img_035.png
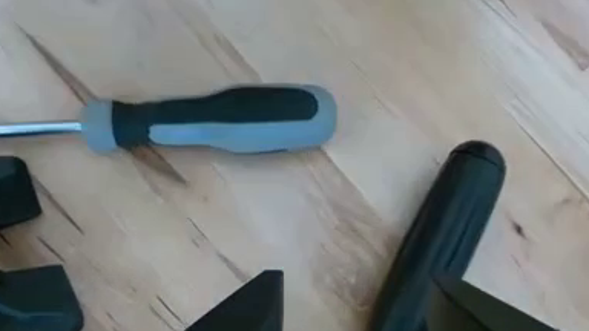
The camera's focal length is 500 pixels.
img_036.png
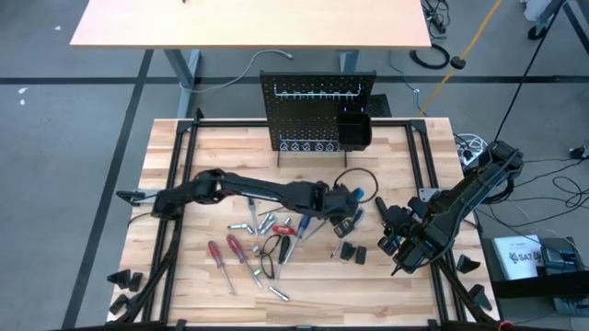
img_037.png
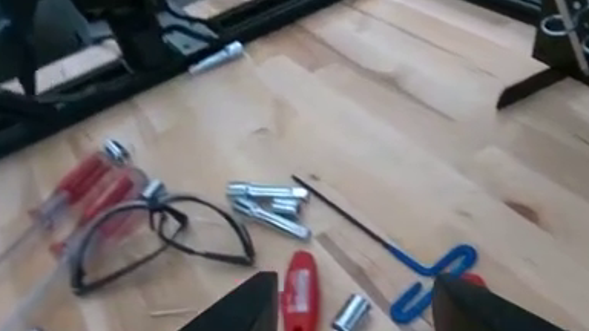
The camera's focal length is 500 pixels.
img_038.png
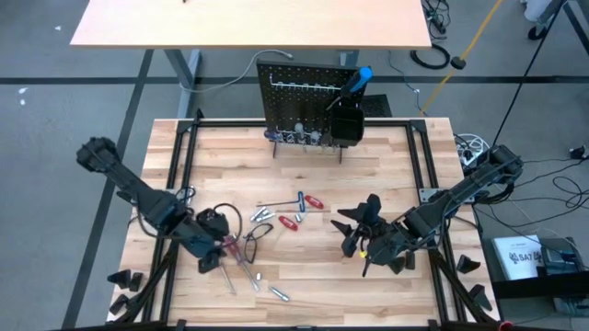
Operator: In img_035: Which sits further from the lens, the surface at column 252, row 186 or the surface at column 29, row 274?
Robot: Given the surface at column 29, row 274 and the surface at column 252, row 186, the farther one from the lens is the surface at column 252, row 186.
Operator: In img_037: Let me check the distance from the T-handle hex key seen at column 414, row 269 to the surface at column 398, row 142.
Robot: Straight-line distance, the T-handle hex key seen at column 414, row 269 to the surface at column 398, row 142: 14.4 centimetres.
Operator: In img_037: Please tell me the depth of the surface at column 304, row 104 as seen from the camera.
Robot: The surface at column 304, row 104 sits 52.4 centimetres from the camera.
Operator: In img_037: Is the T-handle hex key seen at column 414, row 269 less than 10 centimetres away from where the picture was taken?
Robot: No.
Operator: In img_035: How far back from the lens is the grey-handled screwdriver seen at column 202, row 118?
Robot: The scene depth at the grey-handled screwdriver seen at column 202, row 118 is 19.9 centimetres.
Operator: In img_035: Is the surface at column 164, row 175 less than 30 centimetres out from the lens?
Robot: Yes.
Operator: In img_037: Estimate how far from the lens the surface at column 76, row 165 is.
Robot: The estimated depth of the surface at column 76, row 165 from the camera is 52.2 centimetres.
